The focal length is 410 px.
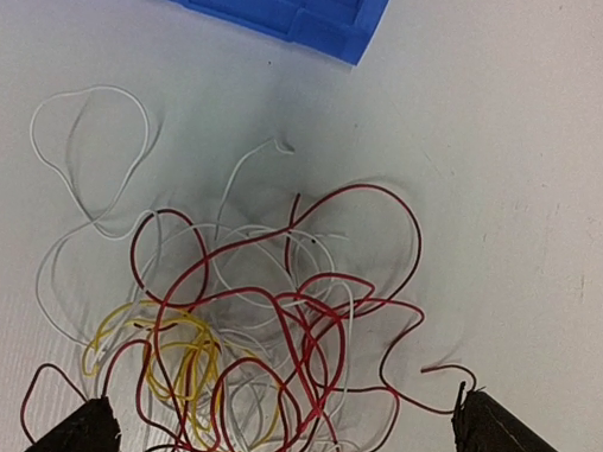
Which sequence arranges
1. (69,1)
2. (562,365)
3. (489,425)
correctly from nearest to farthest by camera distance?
(489,425) < (69,1) < (562,365)

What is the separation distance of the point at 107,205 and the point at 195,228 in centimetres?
5.4

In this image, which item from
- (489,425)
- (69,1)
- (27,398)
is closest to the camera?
(489,425)

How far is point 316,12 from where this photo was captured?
191mm

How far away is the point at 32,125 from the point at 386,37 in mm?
243

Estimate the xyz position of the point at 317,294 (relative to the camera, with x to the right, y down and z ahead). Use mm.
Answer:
(9, 39, 227)

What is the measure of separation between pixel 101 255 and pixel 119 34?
14.4 centimetres

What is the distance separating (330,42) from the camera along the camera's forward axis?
0.21 meters

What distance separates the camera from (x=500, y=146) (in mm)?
262

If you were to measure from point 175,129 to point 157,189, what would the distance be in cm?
3.7

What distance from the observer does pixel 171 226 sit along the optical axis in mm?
220

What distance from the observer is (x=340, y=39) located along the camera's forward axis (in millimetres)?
205

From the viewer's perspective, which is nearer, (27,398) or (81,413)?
(81,413)

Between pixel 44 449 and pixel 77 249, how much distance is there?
166 millimetres

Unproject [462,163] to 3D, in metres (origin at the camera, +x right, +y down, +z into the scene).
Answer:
(0.107, -0.041, 0.254)

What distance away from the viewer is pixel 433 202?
0.25 m

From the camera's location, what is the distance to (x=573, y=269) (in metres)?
0.26

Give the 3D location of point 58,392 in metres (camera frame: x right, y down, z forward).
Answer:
(-0.140, 0.098, 0.195)

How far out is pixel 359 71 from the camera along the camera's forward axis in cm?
25.2

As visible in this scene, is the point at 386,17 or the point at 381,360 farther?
the point at 386,17

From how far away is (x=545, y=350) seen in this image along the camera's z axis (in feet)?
0.81

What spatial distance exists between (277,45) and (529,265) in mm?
226
